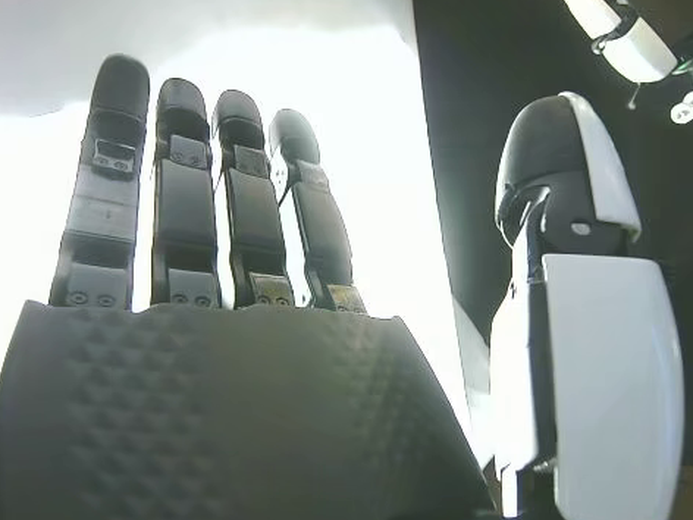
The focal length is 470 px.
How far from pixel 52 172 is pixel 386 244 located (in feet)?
1.15

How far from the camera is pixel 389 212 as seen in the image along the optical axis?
56.5 cm

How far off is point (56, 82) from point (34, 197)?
9.2 cm

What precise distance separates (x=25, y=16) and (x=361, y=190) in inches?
13.47

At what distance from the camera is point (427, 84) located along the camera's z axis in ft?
1.93

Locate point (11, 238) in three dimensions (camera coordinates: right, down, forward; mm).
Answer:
(-264, -17, 360)

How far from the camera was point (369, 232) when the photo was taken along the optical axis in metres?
0.55

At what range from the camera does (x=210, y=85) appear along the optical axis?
429mm

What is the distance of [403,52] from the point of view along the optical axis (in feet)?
1.82

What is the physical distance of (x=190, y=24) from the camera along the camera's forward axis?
41.3 cm

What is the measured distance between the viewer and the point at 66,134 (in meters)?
0.37

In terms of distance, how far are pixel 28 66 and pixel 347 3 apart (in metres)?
0.32

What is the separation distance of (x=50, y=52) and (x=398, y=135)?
1.169 ft

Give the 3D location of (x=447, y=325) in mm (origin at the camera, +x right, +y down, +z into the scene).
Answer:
(138, 90, 640)

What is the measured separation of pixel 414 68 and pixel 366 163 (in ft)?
0.45

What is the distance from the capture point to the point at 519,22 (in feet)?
2.03

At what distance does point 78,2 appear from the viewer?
36.2 cm

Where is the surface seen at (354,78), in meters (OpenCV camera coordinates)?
(0.009, -0.202, 0.522)
